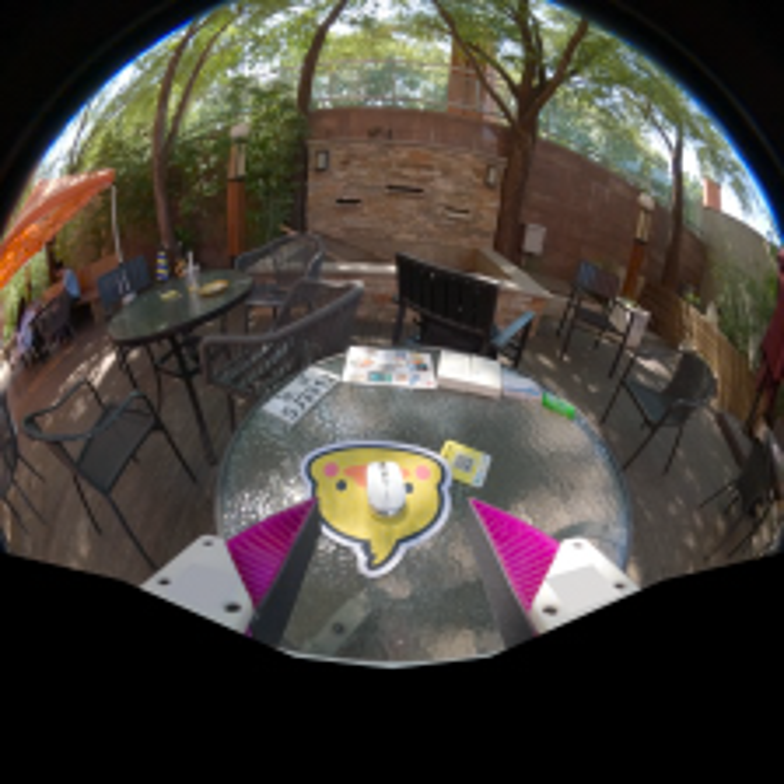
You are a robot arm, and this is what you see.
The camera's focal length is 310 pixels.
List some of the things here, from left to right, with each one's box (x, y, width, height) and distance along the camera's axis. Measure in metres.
- round glass patio table: [108, 270, 144, 192], 0.983 m
- round glass patio table: [217, 382, 413, 283], 0.506 m
- black metal chair: [234, 234, 92, 98], 2.204 m
- yellow cartoon mouse pad: [301, 441, 151, 137], 0.473 m
- white computer mouse: [368, 462, 38, 56], 0.422 m
- black metal chair: [392, 252, 144, 116], 1.181 m
- open book: [438, 350, 62, 49], 0.694 m
- yellow card: [441, 441, 49, 45], 0.519 m
- green packet: [542, 392, 36, 28], 0.649 m
- black metal chair: [556, 262, 78, 116], 3.220 m

